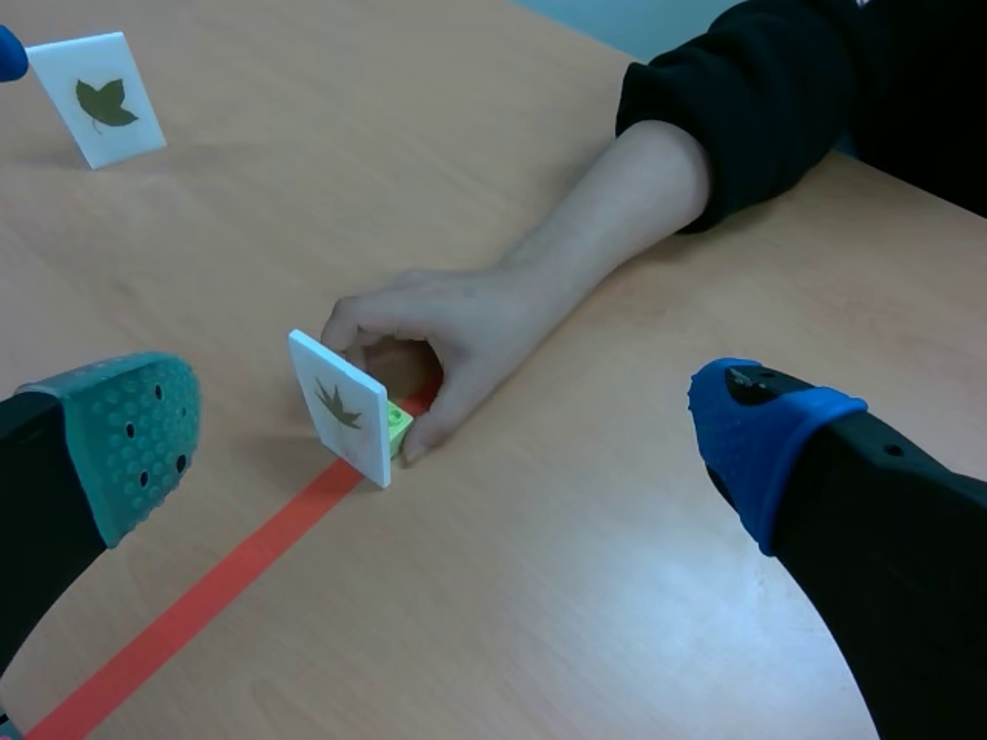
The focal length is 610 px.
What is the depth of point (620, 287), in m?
0.448
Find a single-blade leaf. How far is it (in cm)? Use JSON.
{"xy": [101, 97], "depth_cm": 44.3}
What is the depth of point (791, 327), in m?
0.436
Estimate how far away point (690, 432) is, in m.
0.383
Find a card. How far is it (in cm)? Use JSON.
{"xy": [344, 407], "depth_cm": 30.5}
